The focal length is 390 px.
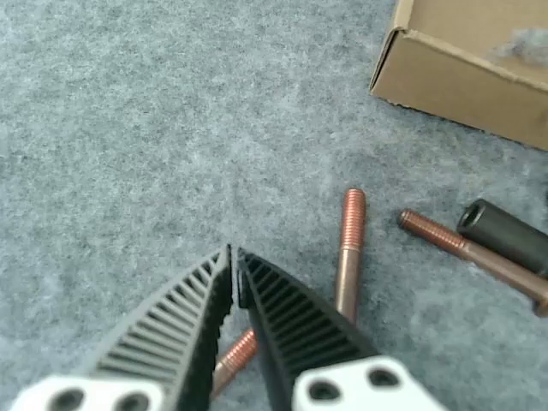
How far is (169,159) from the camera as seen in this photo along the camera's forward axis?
0.581ft

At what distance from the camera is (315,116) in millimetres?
183

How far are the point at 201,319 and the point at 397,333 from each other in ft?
0.296

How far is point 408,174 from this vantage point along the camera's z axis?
174mm

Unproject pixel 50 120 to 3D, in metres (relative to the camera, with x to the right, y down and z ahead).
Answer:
(-0.106, -0.042, 0.183)

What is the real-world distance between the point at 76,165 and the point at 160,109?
0.151ft

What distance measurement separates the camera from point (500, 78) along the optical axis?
155mm

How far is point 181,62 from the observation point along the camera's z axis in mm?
192

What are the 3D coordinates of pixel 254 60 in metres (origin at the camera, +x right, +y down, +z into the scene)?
(-0.010, -0.074, 0.192)

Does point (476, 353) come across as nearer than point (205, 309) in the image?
No

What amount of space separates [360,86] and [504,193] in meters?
0.082

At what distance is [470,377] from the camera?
5.77 inches

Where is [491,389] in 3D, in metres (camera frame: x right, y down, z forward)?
(0.080, 0.066, 0.142)

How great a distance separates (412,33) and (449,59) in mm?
18

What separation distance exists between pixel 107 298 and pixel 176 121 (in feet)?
0.278

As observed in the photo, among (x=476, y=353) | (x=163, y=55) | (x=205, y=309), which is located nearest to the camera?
(x=205, y=309)

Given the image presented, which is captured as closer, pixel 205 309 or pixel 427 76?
pixel 205 309

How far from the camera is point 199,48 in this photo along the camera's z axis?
19.5 cm

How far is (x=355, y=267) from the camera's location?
15.1cm

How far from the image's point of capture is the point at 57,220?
16.9cm

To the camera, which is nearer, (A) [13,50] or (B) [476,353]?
(B) [476,353]

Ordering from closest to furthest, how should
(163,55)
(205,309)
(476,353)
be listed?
(205,309)
(476,353)
(163,55)

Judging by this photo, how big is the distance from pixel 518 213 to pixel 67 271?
0.195m
